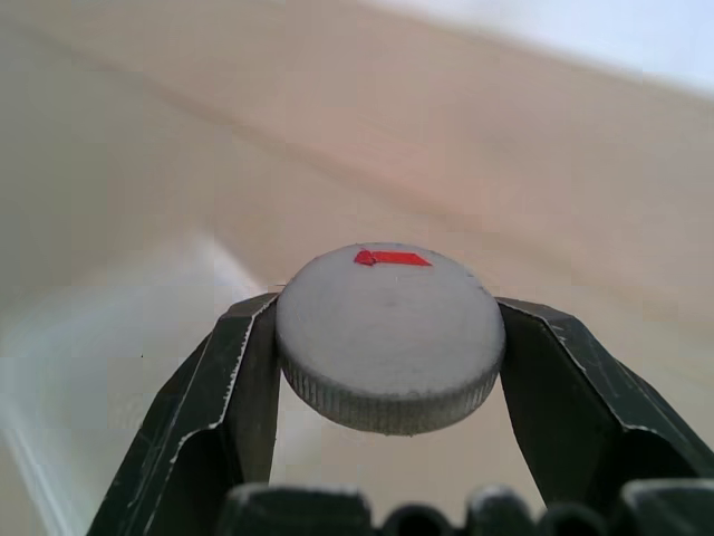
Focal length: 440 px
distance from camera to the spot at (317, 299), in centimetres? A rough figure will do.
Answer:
9 centimetres from the camera.
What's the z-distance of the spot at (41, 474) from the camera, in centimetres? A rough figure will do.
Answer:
Looks like 18 centimetres.
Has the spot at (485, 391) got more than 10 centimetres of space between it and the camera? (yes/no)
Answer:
No
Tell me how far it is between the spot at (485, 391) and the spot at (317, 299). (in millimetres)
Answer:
That's roughly 37 millimetres.
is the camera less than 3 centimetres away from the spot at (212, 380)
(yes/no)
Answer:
No
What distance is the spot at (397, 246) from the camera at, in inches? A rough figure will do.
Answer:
4 inches.
